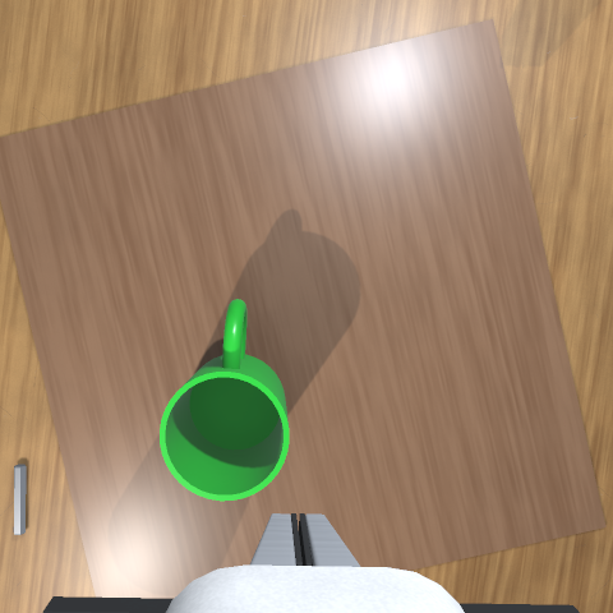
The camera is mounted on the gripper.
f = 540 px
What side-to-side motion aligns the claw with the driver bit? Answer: 0.174 m to the left
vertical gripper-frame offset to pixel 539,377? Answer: 0.014 m up
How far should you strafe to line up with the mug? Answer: 0.036 m to the left
